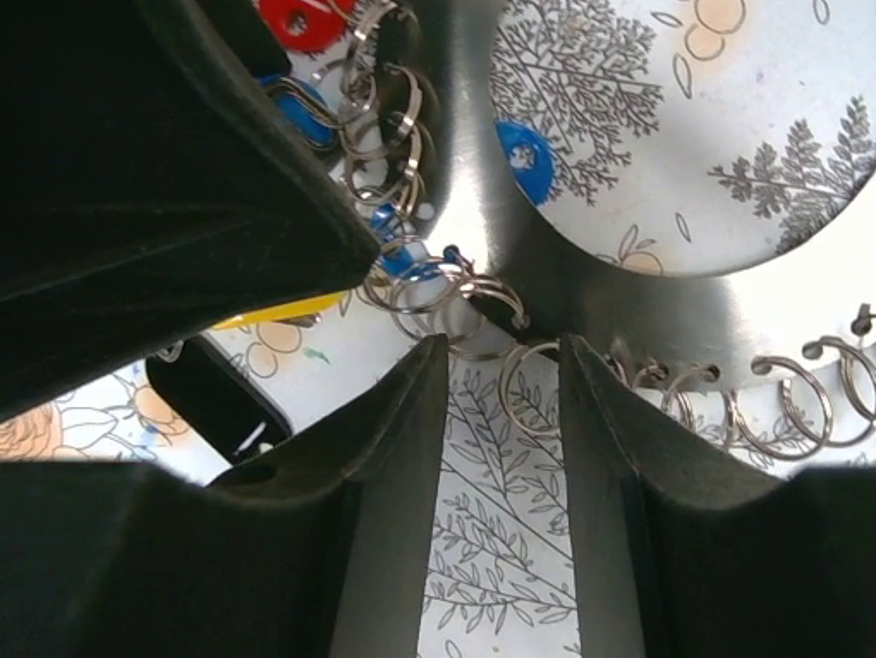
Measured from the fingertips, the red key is 93 millimetres away.
